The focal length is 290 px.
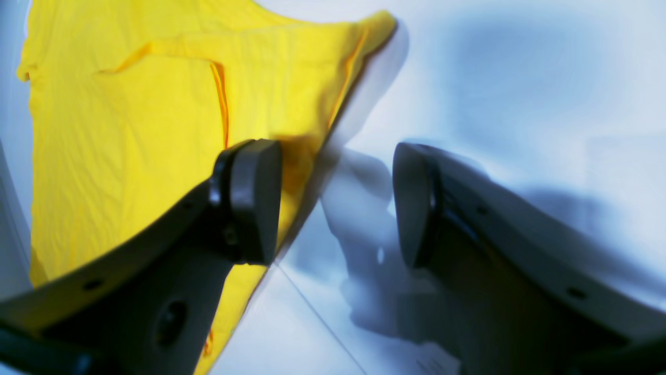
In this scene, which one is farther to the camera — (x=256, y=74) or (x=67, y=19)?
(x=67, y=19)

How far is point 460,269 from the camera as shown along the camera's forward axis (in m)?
0.074

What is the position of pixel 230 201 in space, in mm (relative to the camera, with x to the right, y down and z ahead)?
(-29, 4, 81)

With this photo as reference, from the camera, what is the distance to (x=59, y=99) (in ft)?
1.001

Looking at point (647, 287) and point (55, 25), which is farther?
point (55, 25)

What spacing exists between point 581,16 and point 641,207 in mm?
64

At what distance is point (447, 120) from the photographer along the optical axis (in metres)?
0.116

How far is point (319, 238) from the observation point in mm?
157

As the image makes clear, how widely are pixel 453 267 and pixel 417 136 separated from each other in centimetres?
6.4

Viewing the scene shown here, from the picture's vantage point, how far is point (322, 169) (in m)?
0.150

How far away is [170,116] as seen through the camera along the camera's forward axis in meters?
0.177

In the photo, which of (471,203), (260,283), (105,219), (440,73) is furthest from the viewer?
(105,219)

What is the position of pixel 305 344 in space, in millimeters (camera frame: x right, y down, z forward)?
(-17, 94, 171)

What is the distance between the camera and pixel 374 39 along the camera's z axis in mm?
121

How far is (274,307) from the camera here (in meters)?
0.181

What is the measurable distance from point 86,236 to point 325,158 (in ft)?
1.043

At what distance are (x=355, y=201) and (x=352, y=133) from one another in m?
0.034

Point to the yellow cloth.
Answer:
(130,146)
